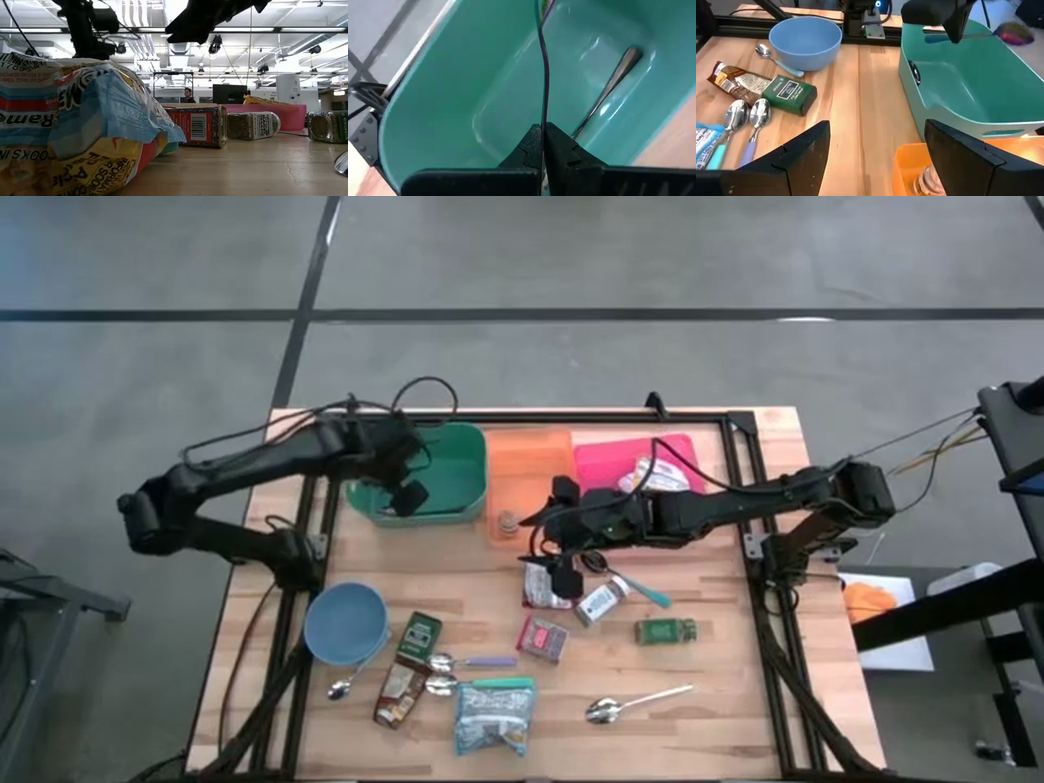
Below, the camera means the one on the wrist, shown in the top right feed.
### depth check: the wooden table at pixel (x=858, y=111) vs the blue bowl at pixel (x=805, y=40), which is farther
the blue bowl

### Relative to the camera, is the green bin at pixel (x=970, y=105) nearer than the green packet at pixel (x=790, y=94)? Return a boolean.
false

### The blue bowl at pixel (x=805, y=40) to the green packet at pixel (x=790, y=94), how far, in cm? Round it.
18 centimetres

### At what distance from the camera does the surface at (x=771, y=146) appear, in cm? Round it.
30 centimetres

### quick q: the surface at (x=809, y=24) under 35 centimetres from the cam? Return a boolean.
false

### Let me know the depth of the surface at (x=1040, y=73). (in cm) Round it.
204 centimetres

